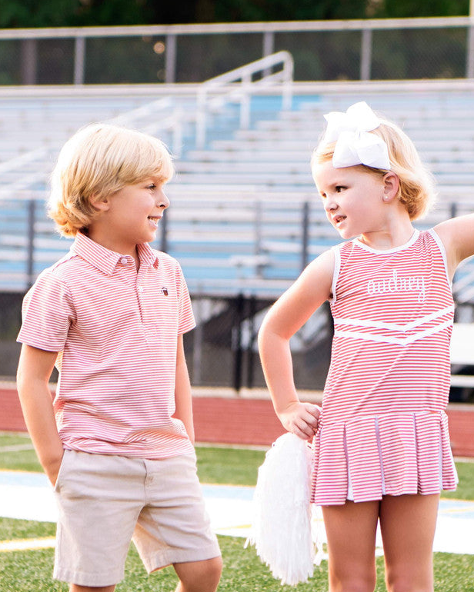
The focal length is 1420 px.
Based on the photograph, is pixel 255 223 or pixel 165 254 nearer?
pixel 165 254

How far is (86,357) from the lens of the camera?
318 centimetres

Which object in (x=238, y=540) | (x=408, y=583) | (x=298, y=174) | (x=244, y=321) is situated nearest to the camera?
(x=408, y=583)

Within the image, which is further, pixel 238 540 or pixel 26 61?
pixel 26 61

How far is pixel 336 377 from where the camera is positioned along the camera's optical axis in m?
3.20

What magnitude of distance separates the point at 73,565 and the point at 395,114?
18338 mm

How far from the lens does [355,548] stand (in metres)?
3.12

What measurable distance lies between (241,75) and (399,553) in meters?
18.6

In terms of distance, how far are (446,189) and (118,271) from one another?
49.6 feet

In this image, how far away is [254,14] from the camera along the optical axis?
114 feet

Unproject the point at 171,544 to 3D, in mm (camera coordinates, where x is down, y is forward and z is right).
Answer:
(561, 3181, -147)

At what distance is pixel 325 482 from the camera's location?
3123 millimetres

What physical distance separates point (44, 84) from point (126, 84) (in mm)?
1440

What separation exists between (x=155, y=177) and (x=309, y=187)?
636 inches

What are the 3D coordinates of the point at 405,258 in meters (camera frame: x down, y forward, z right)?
(-0.08, 3.23, 0.38)

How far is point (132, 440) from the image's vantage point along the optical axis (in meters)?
3.16

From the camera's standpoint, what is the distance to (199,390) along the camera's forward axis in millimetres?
16306

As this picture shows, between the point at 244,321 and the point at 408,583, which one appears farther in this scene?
the point at 244,321

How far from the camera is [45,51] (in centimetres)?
2226

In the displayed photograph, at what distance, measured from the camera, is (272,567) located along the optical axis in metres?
3.22

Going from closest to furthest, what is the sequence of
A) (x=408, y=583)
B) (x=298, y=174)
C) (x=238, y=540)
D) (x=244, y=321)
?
(x=408, y=583), (x=238, y=540), (x=244, y=321), (x=298, y=174)

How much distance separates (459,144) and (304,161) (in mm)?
2201

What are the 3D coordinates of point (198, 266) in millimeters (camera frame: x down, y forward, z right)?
(-378, 18282, -488)
